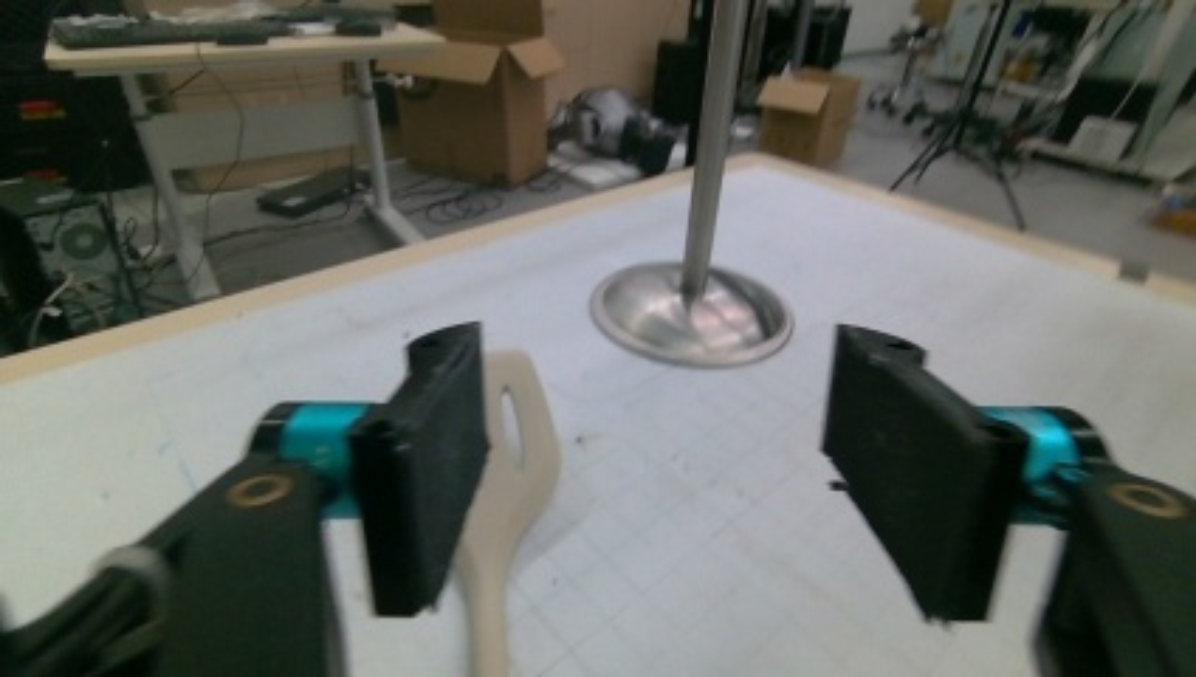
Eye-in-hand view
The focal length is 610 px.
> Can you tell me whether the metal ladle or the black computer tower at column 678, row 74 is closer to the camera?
It looks like the metal ladle is nearer.
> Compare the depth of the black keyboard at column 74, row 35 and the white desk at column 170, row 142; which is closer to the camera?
Should be the black keyboard.
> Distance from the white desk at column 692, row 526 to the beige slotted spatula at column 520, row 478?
The distance is about 3.4 in.
